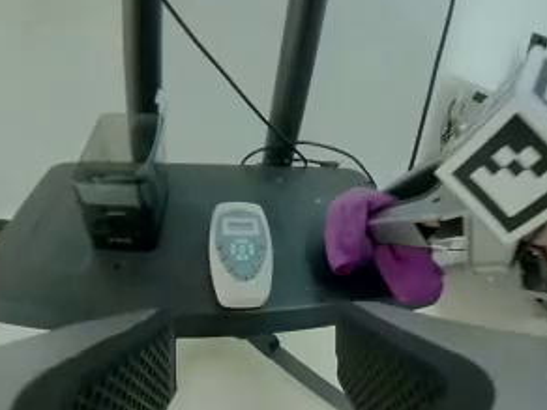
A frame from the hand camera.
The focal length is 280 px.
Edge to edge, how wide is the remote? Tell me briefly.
About 2.2 inches, judging by the image.

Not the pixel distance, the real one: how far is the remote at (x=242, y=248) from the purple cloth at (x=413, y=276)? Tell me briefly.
Roughly 6.6 inches in a straight line.

